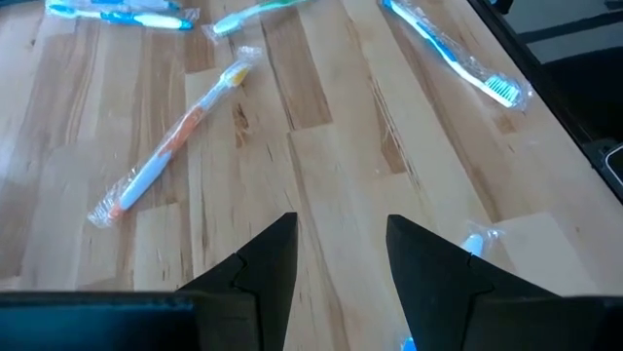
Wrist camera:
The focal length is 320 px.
Looking at this frame, should the TCP go left to align with the toothbrush at (498, 87)? -> No
Where does the toothbrush at (498, 87) lie vertically with respect to the gripper's line of approach, according to the wrist camera? No need to be exact. -> Moving 38 millimeters up aligns it.
What's the remaining forward stroke to the toothbrush at (498, 87)? No need to be exact. -> Approx. 180 millimeters.
